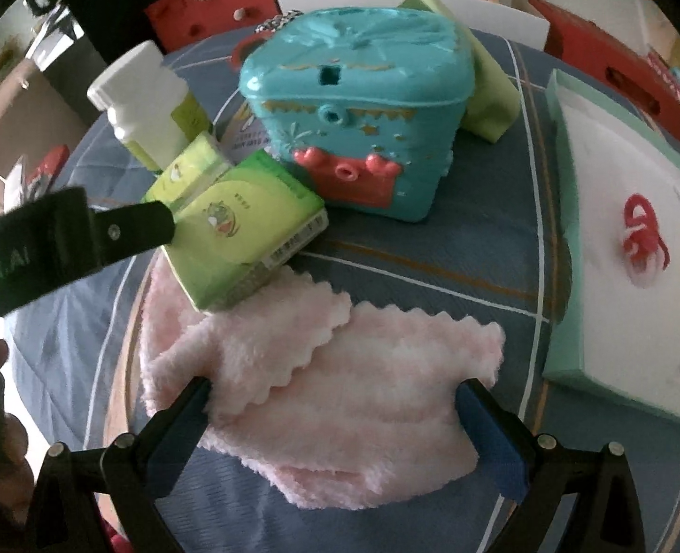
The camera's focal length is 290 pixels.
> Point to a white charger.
Not visible.
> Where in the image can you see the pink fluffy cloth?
(323, 401)
